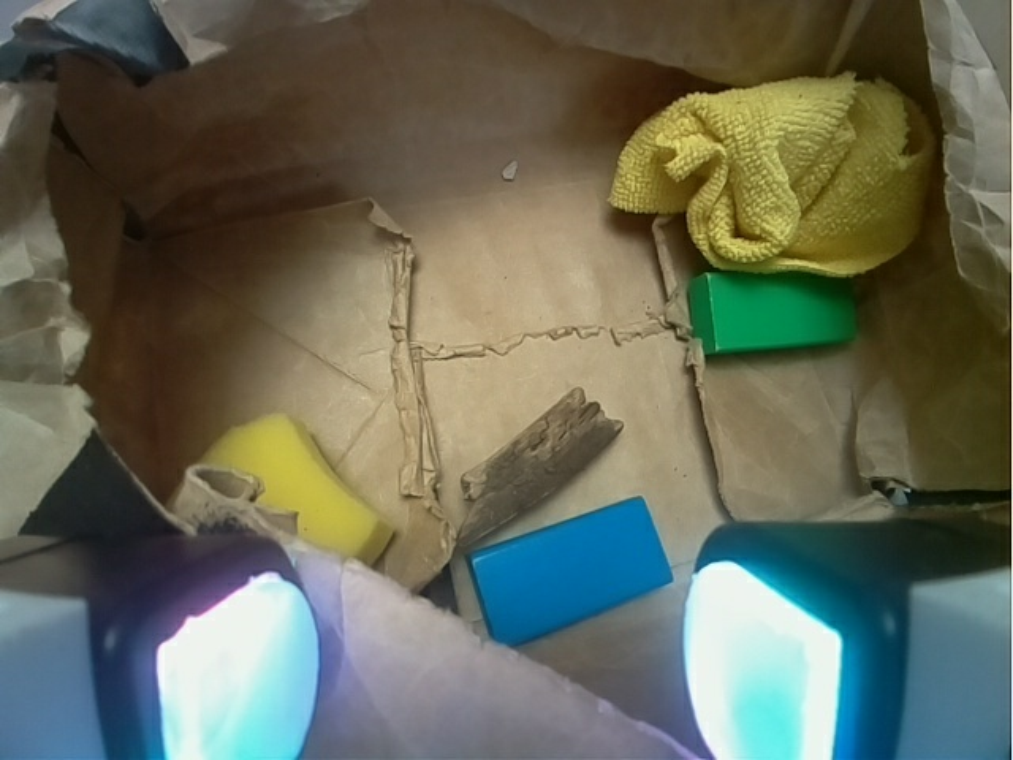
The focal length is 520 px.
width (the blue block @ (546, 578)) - 3.1 cm.
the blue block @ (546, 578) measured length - 6.3 cm.
